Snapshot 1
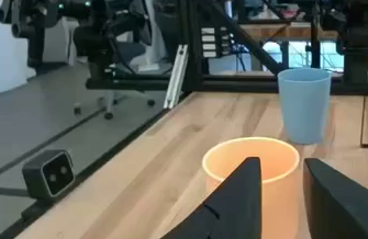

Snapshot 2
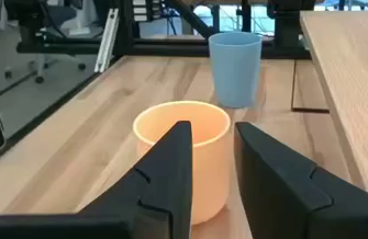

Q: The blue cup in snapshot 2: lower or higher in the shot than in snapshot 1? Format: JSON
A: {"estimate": "higher"}
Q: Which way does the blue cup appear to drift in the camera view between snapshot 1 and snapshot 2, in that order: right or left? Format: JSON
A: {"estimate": "left"}
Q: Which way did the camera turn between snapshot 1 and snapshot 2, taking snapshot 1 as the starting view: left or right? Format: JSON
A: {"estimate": "right"}
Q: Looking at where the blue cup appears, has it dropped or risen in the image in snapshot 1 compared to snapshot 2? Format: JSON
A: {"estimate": "dropped"}
